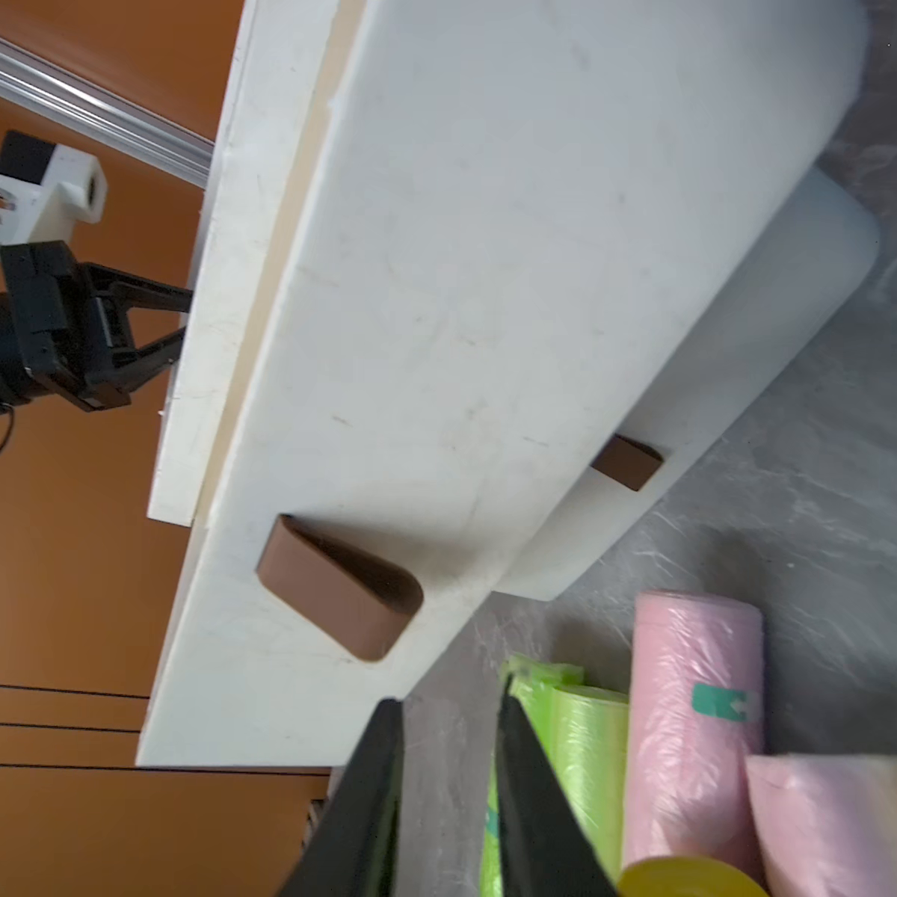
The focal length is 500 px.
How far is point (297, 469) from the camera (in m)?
0.10
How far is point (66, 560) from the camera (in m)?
0.57
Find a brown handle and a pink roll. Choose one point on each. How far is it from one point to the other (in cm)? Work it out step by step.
Brown handle: at (348, 590), depth ≈ 11.2 cm
Pink roll: at (697, 667), depth ≈ 19.4 cm
Difference in the image plane ≈ 12.9 cm
Depth difference = 19.4 − 11.2 = 8.2 cm
Distance = √(difference in the image plane² + depth difference²) = √(12.9² + 8.2²) = 15.3 cm
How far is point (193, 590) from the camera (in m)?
0.12
